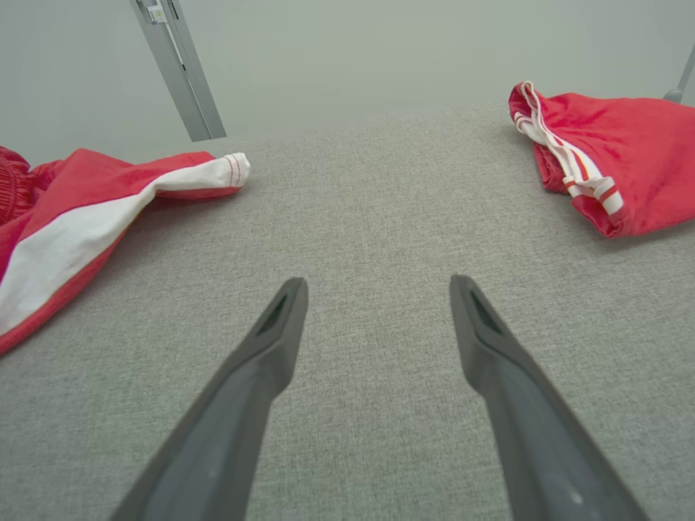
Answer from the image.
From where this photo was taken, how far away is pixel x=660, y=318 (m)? ~0.168m
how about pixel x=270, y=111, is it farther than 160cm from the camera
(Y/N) N
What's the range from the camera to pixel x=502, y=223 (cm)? ~23.0cm
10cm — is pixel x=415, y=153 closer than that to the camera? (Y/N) N
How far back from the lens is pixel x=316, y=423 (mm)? ~157mm
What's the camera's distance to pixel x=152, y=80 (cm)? ~66.3cm
